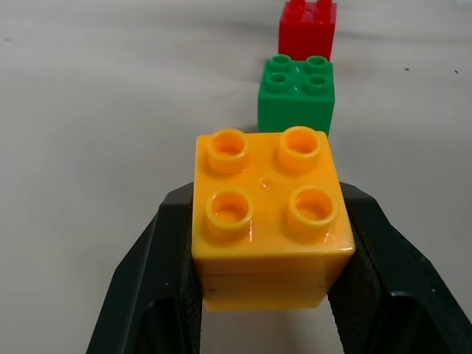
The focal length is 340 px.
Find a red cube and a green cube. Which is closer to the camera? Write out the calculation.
Red cube: at (307, 22), depth ≈ 19.6 cm
Green cube: at (297, 89), depth ≈ 15.0 cm
Compare the depths: 15.0 < 19.6
Closer to the camera: green cube
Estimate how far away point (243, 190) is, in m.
0.069
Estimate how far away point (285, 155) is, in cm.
7.6
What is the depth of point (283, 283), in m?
0.074
